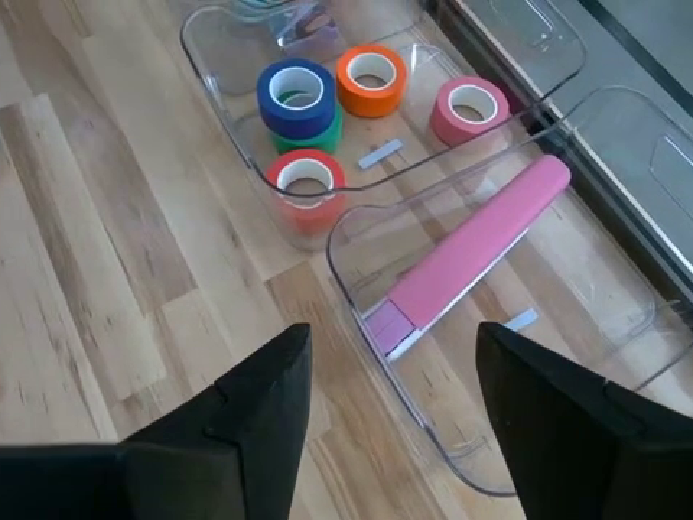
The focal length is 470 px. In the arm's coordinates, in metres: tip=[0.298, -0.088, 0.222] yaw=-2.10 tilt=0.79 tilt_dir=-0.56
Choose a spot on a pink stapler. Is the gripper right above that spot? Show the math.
Pink stapler: at (465, 260)
Spot straight below the gripper: (359, 429)
Offset right in the image ≈ 0.065 m
Offset up in the image ≈ 0.097 m
Image right, in the arm's axes = (cos(yaw), sin(yaw)) = (cos(-2.10), sin(-2.10)) = (-0.505, -0.863)
Image up, in the arm's axes = (-sin(yaw), cos(yaw)) = (0.863, -0.505)
Move = offset right · image right + offset up · image up = 0.065 · (-0.505, -0.863) + 0.097 · (0.863, -0.505) = (0.051, -0.105) m
New position = tip + move = (0.298, -0.088) + (0.051, -0.105) = (0.349, -0.193) m
Length of the move = √(0.051² + (-0.105)²) = 0.117 m
Lined up (within 0.02 m)? 0.117 ≥ 0.02, so no
